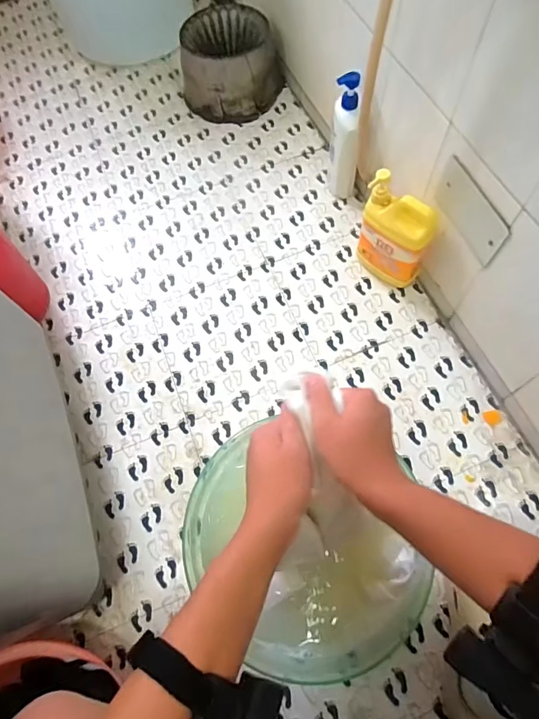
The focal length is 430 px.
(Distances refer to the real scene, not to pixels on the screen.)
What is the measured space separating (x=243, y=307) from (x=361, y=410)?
0.640 metres

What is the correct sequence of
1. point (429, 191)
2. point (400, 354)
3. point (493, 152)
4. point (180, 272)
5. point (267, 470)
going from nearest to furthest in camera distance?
point (267, 470)
point (493, 152)
point (429, 191)
point (400, 354)
point (180, 272)

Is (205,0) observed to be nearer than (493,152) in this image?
No

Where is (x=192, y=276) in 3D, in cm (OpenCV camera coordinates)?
(-18.5, -20.0, 103.2)

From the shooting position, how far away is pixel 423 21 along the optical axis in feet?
2.220

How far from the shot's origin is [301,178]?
1128mm

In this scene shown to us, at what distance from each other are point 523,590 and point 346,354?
2.211ft

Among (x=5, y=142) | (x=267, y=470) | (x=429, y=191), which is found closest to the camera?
(x=267, y=470)

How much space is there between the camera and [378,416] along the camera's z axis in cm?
38.5

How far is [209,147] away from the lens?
1199 mm

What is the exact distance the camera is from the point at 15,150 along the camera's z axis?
1.236 metres

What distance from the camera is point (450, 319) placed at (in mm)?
925

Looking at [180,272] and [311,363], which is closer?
[311,363]

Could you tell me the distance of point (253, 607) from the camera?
1.028 ft

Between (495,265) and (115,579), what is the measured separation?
86.6 cm

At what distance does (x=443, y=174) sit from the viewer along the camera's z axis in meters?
0.759

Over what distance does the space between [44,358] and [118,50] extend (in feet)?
3.794

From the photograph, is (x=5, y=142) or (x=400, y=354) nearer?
(x=400, y=354)

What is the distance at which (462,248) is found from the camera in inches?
31.16

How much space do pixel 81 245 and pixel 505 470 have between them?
1097mm

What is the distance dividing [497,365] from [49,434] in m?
0.807

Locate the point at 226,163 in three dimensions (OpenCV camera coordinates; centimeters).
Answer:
(-11.6, -53.7, 117.3)

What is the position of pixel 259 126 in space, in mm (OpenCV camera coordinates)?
(-29, -660, 1214)
